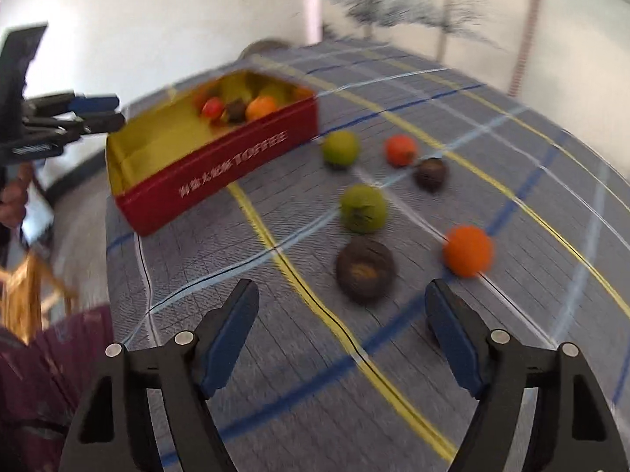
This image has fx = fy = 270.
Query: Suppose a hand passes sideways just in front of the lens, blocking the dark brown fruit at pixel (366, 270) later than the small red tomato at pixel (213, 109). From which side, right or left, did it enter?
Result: left
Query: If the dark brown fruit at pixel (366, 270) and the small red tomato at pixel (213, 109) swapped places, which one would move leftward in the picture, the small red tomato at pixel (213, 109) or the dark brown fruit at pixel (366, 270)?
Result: the dark brown fruit
